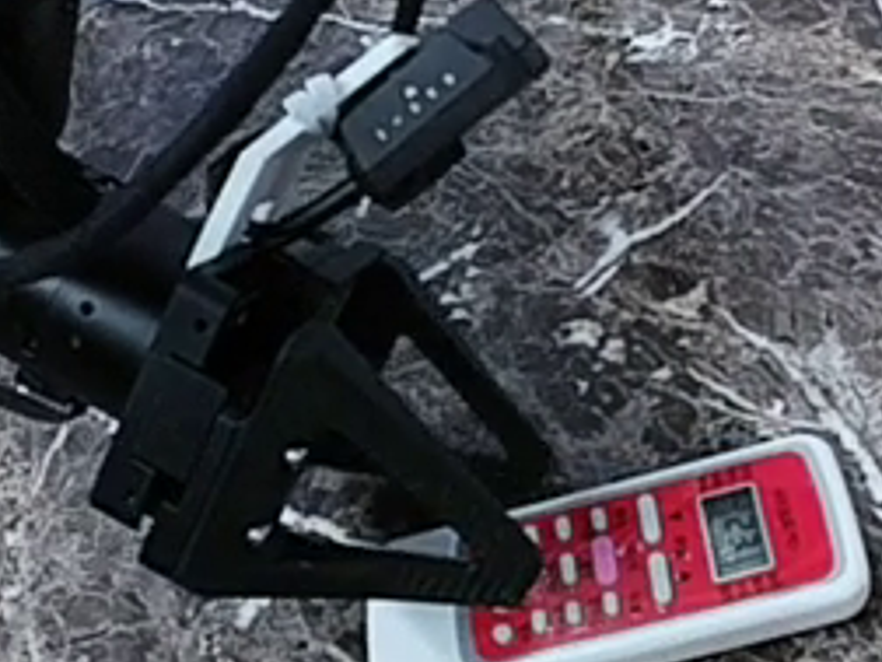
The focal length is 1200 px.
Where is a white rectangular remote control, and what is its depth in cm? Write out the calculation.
Pixel: (715, 555)
Edge pixels: (369, 646), (853, 519)
Span in pixels = √((853 − 369)² + (646 − 519)²) = 500 px
Actual span ≈ 13.2 cm
Distance from the camera = focal length × actual span / span in pixels = 1200 × 13.2 / 500 = 31.7 cm
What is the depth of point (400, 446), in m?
0.258
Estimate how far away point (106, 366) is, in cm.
28.4
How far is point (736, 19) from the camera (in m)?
0.475
